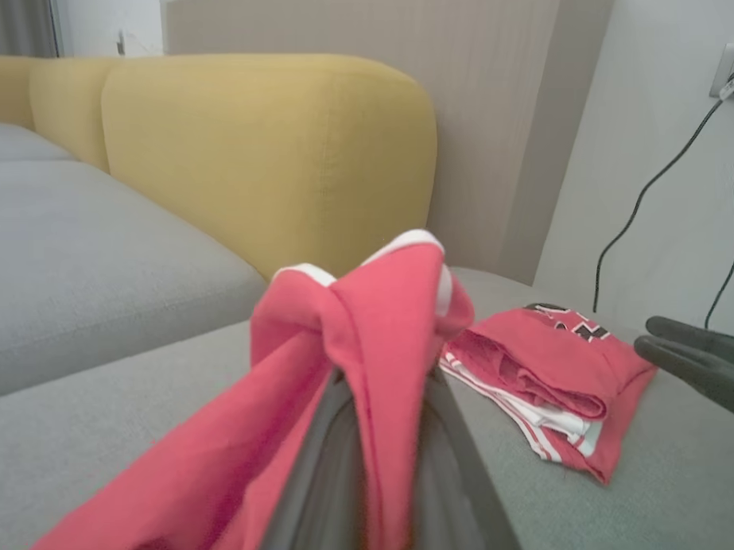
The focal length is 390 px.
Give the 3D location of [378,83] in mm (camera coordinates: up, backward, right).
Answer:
(300, -617, 19)

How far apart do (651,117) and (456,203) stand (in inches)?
16.15

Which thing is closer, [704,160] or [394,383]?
[394,383]

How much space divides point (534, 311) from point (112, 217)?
2.482 ft

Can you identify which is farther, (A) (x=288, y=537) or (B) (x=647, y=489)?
(B) (x=647, y=489)

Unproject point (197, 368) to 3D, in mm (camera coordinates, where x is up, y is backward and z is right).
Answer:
(-84, -353, -152)

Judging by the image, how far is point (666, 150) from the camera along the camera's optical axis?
0.72m

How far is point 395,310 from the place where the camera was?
7.9cm

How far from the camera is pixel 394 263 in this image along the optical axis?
8.9 cm

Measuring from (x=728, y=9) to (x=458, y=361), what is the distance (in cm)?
79.1

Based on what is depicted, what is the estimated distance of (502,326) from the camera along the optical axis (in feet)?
1.30

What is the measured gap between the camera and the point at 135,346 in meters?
0.50

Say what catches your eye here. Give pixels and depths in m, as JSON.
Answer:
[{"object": "cloth", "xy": [360, 320], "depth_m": 0.083}, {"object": "yellow backrest", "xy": [265, 152], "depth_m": 0.659}]

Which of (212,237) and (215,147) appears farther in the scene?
(212,237)

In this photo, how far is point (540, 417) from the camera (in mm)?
302

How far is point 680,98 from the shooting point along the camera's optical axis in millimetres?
688

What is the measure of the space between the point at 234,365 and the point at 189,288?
25.7 cm

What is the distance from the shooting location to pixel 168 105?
0.90m
